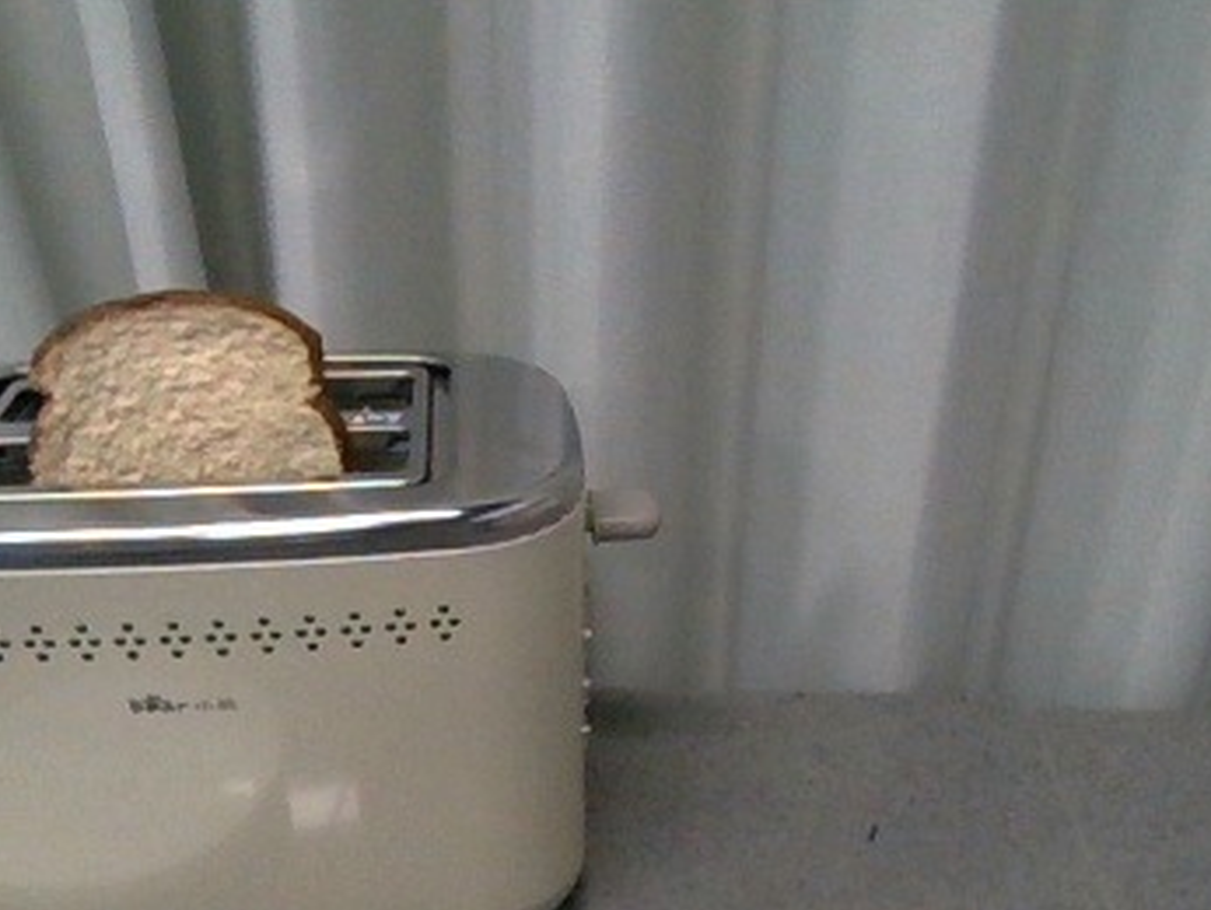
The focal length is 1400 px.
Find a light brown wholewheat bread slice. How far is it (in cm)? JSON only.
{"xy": [180, 386], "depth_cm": 43.9}
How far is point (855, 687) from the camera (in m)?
0.68
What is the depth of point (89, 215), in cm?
59.7
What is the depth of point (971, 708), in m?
0.66
